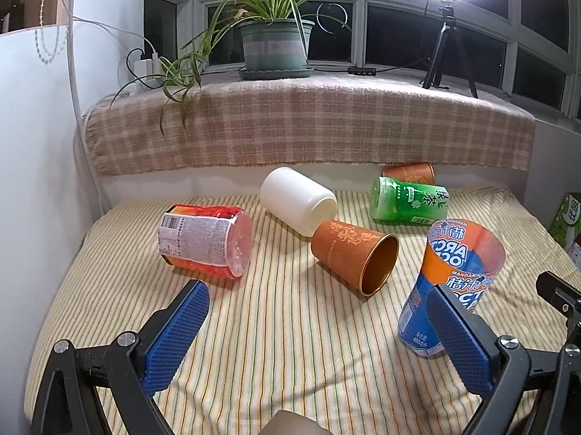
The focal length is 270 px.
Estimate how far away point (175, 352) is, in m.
0.073
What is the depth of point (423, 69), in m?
1.063
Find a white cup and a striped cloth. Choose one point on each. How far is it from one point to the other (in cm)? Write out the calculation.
White cup: pixel (296, 200), depth ≈ 34.3 cm
Striped cloth: pixel (270, 346), depth ≈ 22.9 cm
Offset in the image plane ≈ 14.5 cm
Depth offset = 34.3 − 22.9 = 11.4 cm
Straight-line distance = √(offset in the image plane² + depth offset²) = √(14.5² + 11.4²) = 18.4 cm
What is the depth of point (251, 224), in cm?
32.6
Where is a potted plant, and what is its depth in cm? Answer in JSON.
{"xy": [275, 36], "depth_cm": 39.8}
